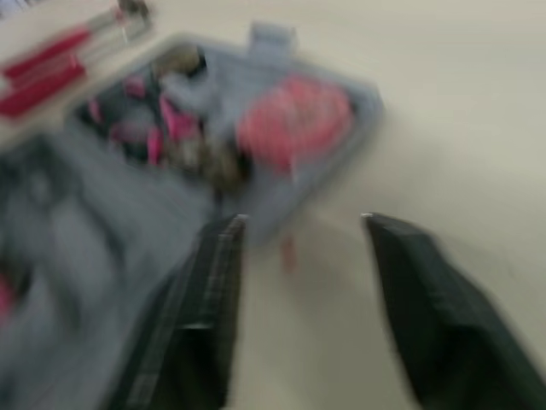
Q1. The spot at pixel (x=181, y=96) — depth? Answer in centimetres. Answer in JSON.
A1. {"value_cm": 24}

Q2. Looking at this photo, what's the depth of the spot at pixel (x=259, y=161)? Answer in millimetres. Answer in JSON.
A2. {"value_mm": 181}

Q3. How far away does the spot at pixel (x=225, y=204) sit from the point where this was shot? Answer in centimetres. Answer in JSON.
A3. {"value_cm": 17}

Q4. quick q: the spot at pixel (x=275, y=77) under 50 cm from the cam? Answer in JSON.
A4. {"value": true}

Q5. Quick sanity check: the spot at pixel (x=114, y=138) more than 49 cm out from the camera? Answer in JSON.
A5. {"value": false}

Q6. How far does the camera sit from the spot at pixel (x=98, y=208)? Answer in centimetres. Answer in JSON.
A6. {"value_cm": 18}

